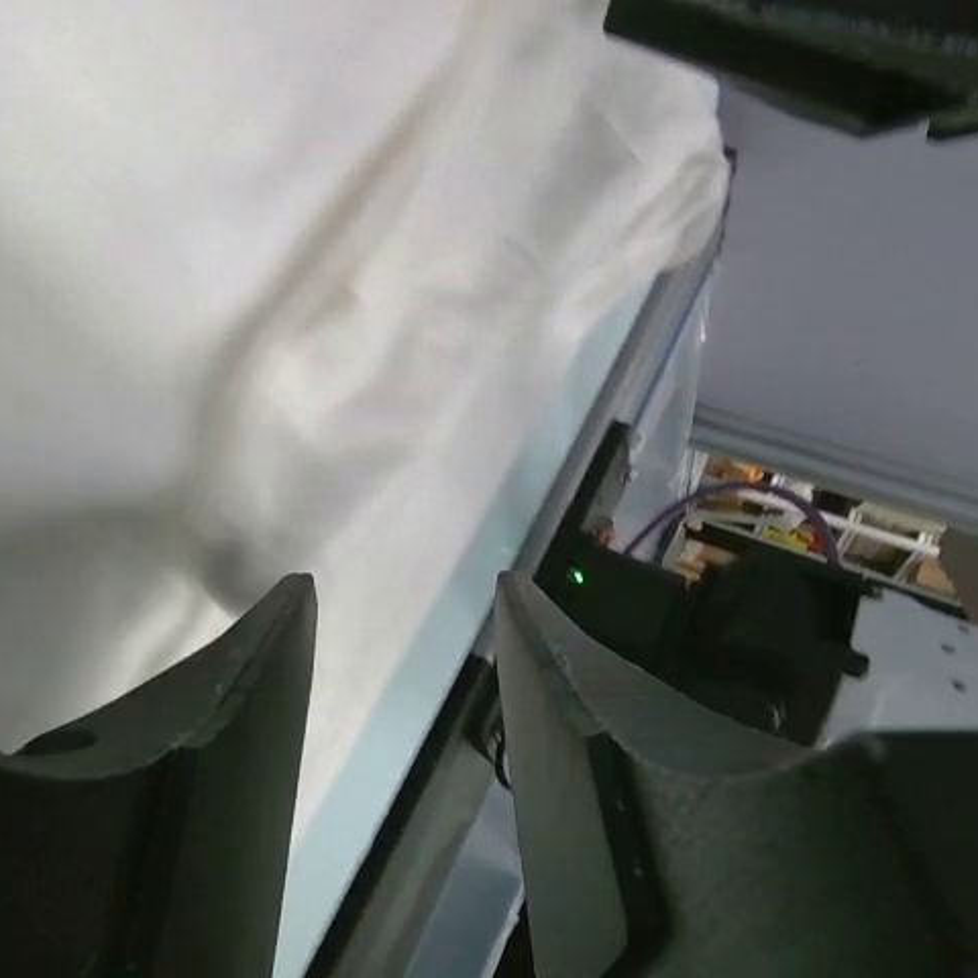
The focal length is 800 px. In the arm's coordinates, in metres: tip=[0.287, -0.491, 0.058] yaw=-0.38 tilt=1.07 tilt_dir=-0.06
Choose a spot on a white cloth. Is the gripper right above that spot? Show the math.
White cloth: pixel (151, 296)
Where the gripper would land: (258, 535)
Error right in the image ≈ -0.015 m
Error up in the image ≈ 0.056 m
Image right, in the arm's axes = (cos(yaw), sin(yaw)) = (cos(-0.38), sin(-0.38)) = (0.929, -0.371)
Image up, in the arm's axes = (-sin(yaw), cos(yaw)) = (0.371, 0.929)
Move = error right × image right + error up × image up = -0.015 × (0.929, -0.371) + 0.056 × (0.371, 0.929) = (0.007, 0.058) m
Goal = tip + move = (0.287, -0.491) + (0.007, 0.058) = (0.294, -0.433) m
Length of the move = √(0.007² + 0.058²) = 0.058 m
Lined up (within 0.02 m)? 0.058 ≥ 0.02, so no
